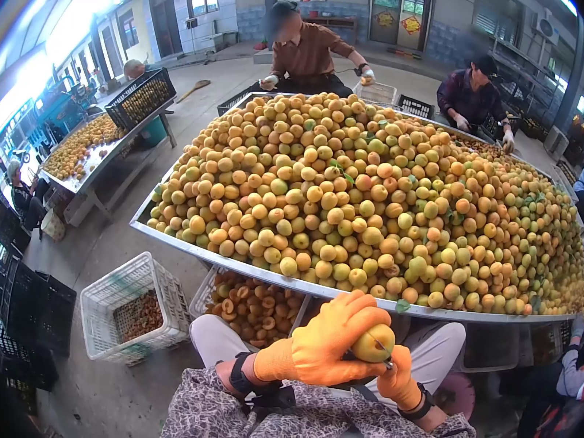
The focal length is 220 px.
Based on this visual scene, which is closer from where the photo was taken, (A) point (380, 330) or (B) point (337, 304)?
(A) point (380, 330)

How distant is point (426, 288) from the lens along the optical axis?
506mm

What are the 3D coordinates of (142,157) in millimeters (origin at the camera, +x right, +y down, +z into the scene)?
(-1213, -493, 1465)

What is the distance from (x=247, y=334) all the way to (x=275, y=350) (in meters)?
0.471

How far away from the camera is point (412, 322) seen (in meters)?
0.597

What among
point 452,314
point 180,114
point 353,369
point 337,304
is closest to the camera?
point 353,369

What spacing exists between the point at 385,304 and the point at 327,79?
136.1cm

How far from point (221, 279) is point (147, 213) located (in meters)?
0.364

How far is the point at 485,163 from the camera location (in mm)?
500

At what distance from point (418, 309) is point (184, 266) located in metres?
1.017

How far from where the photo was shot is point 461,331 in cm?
38.9

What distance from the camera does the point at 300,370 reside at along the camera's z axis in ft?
0.638

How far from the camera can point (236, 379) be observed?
0.762 feet

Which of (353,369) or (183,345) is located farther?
(183,345)

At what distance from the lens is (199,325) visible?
1.697ft

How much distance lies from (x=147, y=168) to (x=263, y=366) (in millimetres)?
1702

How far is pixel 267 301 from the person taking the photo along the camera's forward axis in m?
0.688

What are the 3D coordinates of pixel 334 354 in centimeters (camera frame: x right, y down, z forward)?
(4.0, 13.3, 18.8)

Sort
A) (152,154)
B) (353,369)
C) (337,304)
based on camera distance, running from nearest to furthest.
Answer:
(353,369), (337,304), (152,154)

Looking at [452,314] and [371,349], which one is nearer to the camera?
[371,349]

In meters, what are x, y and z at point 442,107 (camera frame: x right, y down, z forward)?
(0.960, -0.726, 1.071)

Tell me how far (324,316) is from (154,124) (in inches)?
81.37

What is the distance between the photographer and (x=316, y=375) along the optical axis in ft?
0.605
